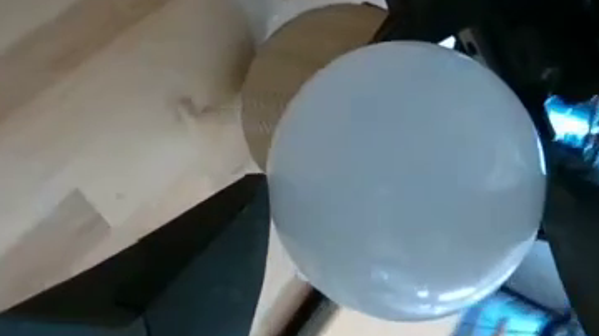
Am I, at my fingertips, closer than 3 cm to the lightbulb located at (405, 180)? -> Yes
